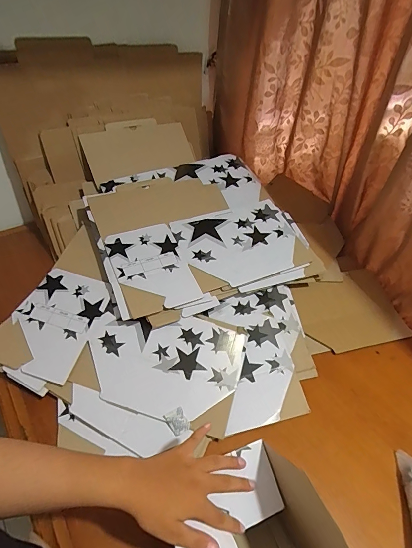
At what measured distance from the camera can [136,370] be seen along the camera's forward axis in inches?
22.67

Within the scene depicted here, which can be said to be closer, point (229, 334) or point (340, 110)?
point (229, 334)

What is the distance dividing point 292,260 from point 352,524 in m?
0.47

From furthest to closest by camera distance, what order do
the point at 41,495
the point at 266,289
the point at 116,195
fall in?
1. the point at 116,195
2. the point at 266,289
3. the point at 41,495

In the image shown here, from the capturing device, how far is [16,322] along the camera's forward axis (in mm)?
614

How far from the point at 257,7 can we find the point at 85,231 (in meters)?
0.68

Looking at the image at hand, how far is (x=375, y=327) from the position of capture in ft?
2.38

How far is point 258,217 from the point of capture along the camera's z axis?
793 millimetres

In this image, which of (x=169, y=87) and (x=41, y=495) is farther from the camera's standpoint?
(x=169, y=87)

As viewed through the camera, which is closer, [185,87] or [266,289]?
[266,289]

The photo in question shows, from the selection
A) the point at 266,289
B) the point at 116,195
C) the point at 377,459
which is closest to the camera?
the point at 377,459

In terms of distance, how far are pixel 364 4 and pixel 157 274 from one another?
25.44 inches

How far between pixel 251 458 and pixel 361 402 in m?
0.29

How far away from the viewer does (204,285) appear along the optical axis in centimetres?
65.8

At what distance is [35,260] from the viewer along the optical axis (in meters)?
0.84

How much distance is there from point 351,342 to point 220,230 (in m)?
0.37

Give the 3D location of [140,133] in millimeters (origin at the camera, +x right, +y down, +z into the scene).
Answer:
(-179, -386, 897)

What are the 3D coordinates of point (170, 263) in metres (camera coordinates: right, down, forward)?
(-0.073, -0.022, 0.676)

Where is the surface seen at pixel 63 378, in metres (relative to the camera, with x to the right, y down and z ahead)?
(-0.244, 0.178, 0.559)

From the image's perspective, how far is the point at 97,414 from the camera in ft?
1.77

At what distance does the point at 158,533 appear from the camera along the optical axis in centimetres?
34.6

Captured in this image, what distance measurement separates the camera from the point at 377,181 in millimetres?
750

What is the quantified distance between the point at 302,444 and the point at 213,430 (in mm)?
153
